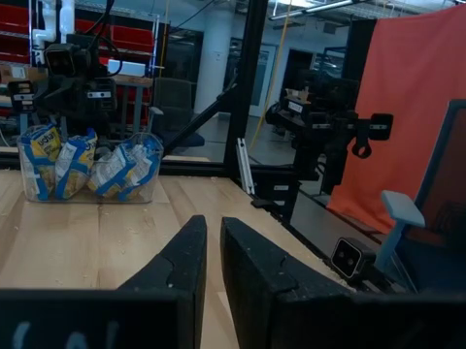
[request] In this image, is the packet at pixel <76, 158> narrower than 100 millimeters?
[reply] yep
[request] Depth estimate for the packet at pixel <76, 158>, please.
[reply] 531 millimeters
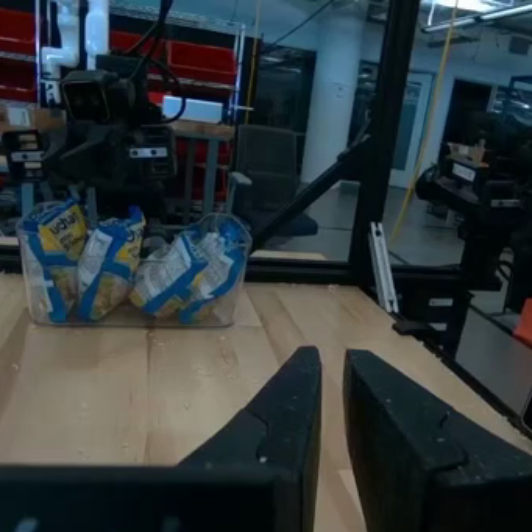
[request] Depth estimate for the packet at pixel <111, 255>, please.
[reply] 532 millimeters
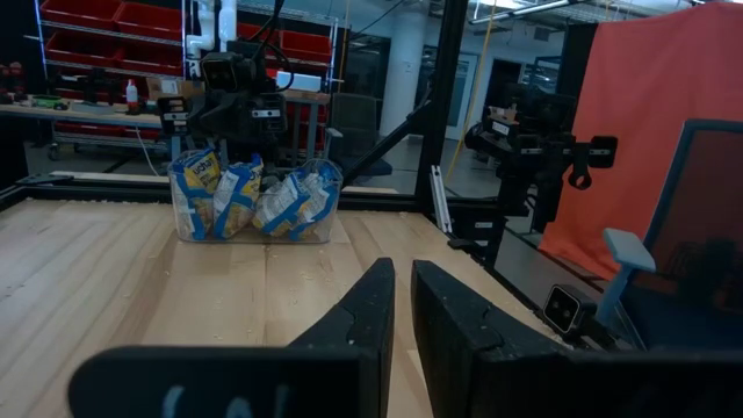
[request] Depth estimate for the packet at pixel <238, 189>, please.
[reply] 534 millimeters
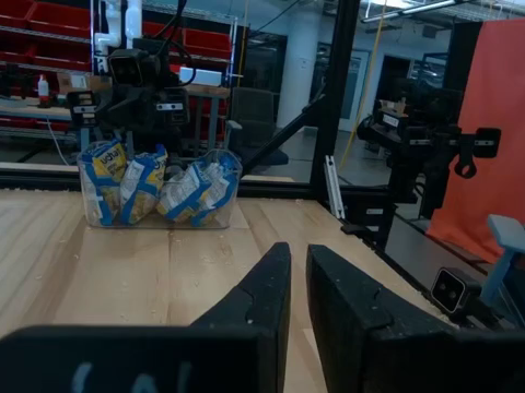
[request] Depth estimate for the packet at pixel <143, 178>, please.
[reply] 533 millimeters
